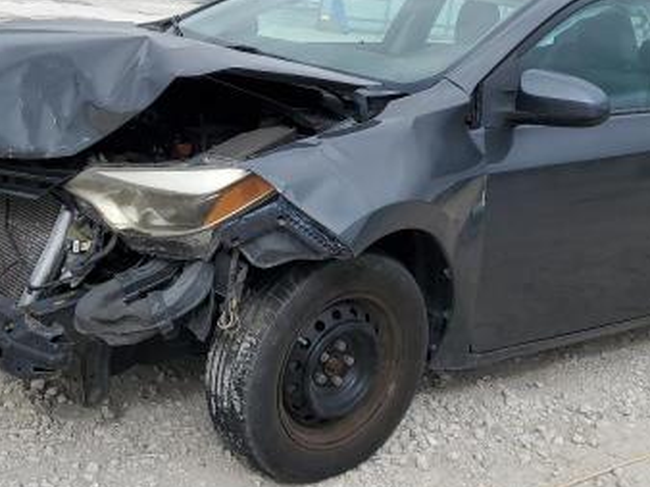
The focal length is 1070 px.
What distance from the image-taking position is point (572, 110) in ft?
11.0

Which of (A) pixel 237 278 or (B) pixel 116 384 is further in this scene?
(B) pixel 116 384

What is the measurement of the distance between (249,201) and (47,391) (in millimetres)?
1259

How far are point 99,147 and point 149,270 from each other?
47 cm

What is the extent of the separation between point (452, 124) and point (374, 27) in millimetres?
799

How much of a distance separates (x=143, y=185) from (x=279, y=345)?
59 cm

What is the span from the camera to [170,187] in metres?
2.98

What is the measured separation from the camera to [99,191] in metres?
3.07

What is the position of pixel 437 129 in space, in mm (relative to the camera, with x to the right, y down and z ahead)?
(353, -356, 3343)

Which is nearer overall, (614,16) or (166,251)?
(166,251)

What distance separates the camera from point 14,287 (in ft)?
10.9

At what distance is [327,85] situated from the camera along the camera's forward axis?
3.29 m

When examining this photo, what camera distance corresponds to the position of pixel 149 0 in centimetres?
2414

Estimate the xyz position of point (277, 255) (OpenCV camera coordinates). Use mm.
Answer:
(-130, 31, 2977)

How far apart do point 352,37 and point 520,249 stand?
105 centimetres

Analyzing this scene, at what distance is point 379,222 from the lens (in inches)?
123

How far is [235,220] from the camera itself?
2.95 m

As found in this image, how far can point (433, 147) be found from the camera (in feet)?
10.9

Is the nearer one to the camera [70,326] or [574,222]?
[70,326]

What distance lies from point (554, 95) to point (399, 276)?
30.1 inches

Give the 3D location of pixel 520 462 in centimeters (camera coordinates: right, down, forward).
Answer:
(68, 76, 378)
